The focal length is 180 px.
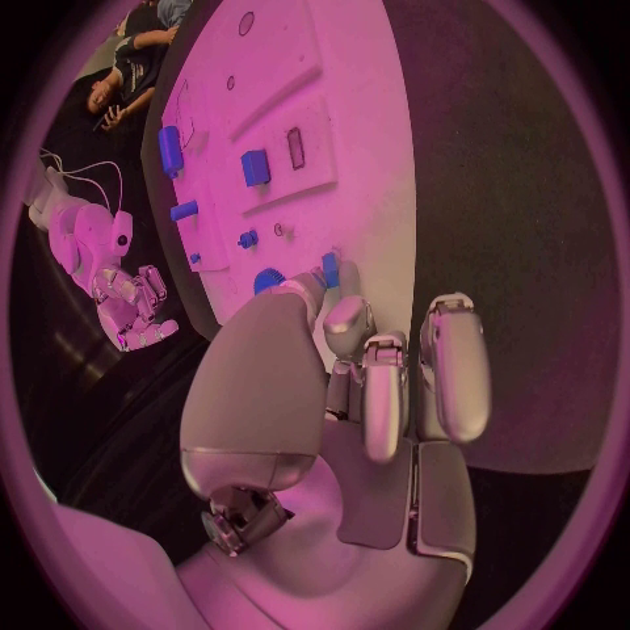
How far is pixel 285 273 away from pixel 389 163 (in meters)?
0.12

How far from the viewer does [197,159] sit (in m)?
0.18

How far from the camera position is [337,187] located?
113 mm

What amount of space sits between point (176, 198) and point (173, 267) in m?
0.24

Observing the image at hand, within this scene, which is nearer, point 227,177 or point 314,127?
point 314,127

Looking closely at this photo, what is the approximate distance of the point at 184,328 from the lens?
978 millimetres

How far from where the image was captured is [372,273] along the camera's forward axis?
129mm

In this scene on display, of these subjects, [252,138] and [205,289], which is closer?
[252,138]

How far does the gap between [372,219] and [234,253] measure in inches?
7.11

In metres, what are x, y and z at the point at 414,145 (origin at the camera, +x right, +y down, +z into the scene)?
(0.057, -0.081, 0.077)

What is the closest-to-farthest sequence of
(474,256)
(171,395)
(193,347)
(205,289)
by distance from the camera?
(474,256) → (205,289) → (171,395) → (193,347)

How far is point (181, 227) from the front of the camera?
252 millimetres

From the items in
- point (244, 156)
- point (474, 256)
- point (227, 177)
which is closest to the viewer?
point (474, 256)

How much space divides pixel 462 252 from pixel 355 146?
0.291 ft

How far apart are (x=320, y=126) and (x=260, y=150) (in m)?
0.06

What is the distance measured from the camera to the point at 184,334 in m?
0.98

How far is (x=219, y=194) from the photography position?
181 millimetres

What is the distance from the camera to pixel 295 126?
0.326 feet

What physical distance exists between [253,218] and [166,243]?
1.510ft

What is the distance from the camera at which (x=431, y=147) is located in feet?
0.24

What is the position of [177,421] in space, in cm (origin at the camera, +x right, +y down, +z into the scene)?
(-58.6, 35.7, 55.7)

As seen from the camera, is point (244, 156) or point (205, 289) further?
point (205, 289)

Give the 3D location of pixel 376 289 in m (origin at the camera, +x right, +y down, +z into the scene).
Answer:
(0.045, -0.016, 0.133)
